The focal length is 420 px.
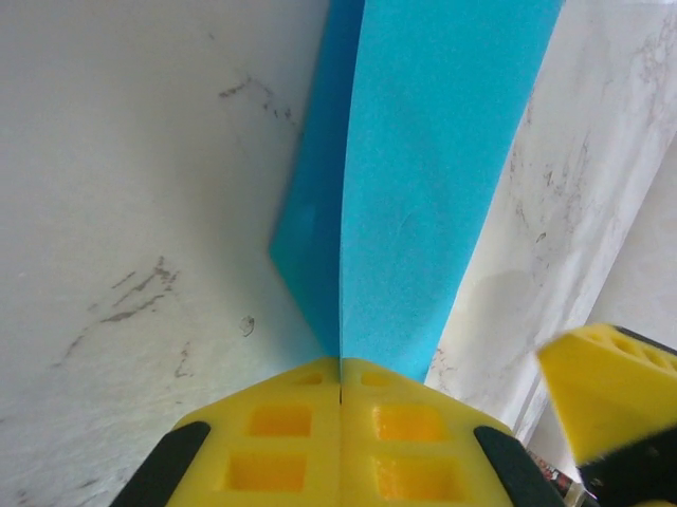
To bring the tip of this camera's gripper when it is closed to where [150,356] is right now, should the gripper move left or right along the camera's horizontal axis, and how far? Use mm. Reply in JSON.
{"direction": "left", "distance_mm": 35}

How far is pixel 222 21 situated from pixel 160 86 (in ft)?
0.046

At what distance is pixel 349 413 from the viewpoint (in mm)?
66

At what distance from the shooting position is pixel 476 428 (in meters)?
0.062

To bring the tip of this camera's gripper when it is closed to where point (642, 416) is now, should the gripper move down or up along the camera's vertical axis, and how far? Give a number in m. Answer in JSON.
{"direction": "down", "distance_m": 0.031}

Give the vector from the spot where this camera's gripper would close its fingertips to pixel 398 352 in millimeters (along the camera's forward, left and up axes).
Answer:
(47, -20, -5)

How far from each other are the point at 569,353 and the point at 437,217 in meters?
0.074

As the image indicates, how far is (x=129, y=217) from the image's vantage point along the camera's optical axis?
0.204 ft

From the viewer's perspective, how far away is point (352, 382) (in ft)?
0.251

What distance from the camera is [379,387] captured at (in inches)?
3.01

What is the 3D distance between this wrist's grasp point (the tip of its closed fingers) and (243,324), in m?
0.026

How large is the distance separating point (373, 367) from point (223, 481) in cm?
3.7

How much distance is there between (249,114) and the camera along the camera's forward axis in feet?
0.232

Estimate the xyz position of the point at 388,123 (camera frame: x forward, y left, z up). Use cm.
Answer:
(9.5, -1.2, 2.9)

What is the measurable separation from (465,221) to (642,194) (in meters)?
0.509

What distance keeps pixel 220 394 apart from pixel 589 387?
5.29 inches

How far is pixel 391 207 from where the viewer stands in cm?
10.7

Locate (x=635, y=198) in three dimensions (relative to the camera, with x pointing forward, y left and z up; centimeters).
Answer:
(47.6, -34.7, 6.2)

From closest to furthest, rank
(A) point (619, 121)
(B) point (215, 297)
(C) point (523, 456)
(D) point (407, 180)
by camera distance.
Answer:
(C) point (523, 456) → (B) point (215, 297) → (D) point (407, 180) → (A) point (619, 121)

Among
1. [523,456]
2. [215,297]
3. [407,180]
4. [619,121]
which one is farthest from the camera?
[619,121]

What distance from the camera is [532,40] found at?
0.437ft

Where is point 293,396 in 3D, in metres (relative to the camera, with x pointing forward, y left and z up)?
(0.071, 0.008, -0.025)

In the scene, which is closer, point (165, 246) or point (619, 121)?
point (165, 246)

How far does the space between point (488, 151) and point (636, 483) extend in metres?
0.147

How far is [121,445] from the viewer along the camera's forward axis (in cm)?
7.6

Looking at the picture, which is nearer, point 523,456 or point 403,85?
point 523,456
